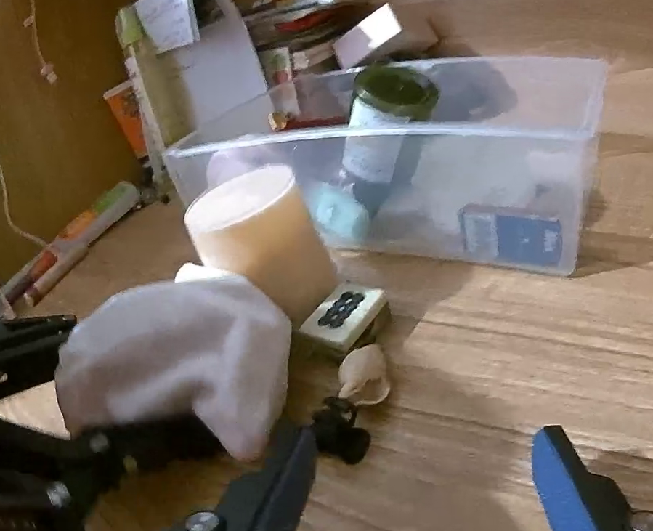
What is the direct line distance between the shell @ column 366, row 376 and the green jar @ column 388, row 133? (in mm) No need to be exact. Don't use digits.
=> one hundred three millimetres
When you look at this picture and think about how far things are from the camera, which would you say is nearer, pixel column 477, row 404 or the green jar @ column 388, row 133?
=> pixel column 477, row 404
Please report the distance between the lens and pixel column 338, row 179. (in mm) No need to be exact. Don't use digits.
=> two hundred twenty-five millimetres
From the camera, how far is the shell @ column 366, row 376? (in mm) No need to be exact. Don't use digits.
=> one hundred fifty-eight millimetres
